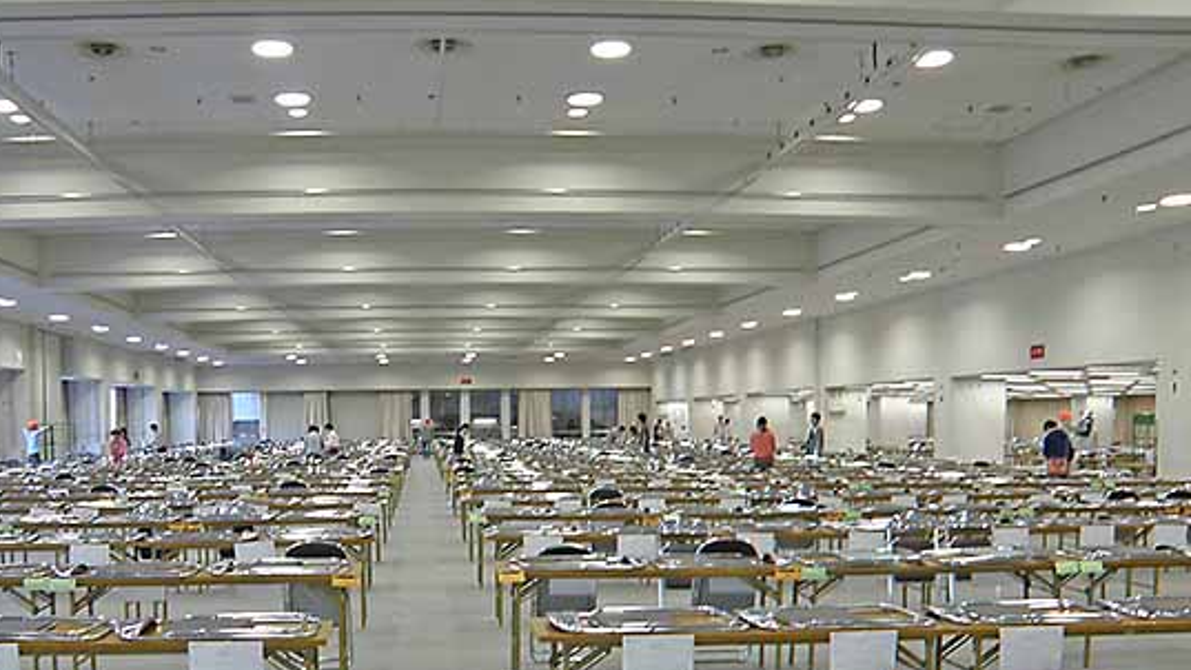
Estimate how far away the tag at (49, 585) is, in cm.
641.0
